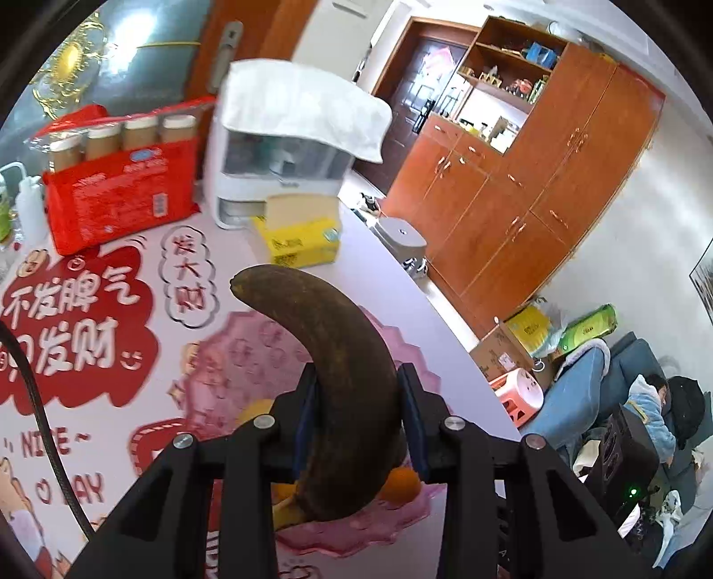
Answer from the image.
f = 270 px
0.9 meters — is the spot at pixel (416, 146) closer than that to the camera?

no

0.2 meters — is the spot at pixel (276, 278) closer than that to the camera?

yes

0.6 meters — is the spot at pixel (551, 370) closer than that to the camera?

no

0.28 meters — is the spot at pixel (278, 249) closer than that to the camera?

no

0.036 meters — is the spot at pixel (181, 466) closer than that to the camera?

no

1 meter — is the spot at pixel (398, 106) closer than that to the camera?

no

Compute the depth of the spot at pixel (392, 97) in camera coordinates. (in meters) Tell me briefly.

Approximately 2.44 meters.

